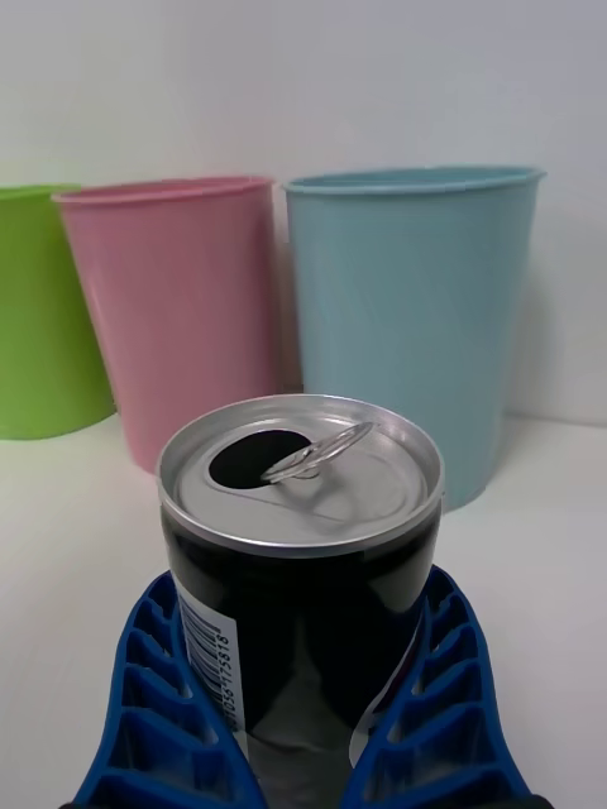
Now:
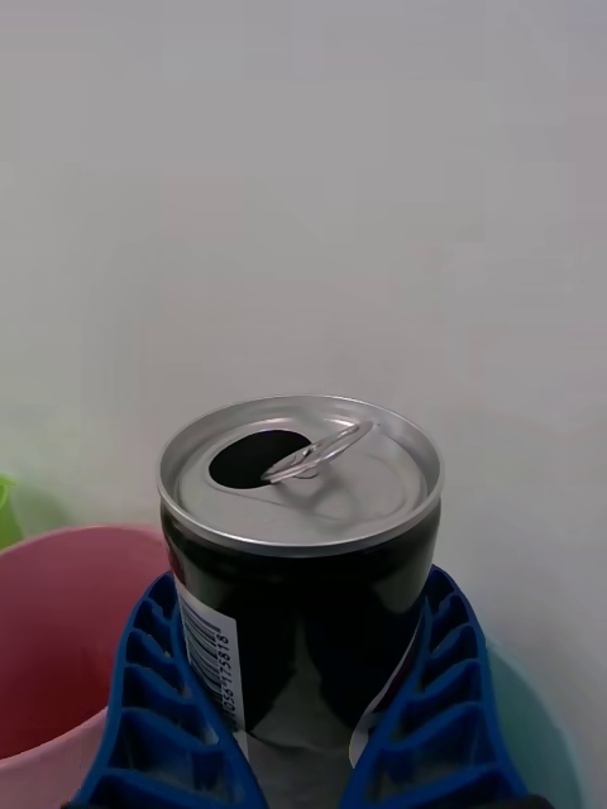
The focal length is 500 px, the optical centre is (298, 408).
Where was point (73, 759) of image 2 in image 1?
[217, 211]
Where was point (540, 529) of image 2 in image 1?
[505, 83]
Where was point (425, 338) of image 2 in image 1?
out of view
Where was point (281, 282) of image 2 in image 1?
out of view
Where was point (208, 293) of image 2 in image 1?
out of view
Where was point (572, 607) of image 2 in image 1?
[524, 144]
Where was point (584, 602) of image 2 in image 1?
[532, 136]
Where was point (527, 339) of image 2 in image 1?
out of view
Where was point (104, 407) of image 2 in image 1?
[166, 85]
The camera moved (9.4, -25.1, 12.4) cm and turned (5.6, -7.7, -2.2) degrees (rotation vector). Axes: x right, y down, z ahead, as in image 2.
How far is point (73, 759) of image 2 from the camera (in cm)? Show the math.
Same point in image 1: (217, 211)
Lens distortion: too large to triangulate
Depth ≈ 21.5 cm
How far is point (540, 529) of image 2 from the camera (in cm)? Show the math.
Same point in image 1: (505, 83)
Lens distortion: too large to triangulate
Depth ≈ 23.0 cm
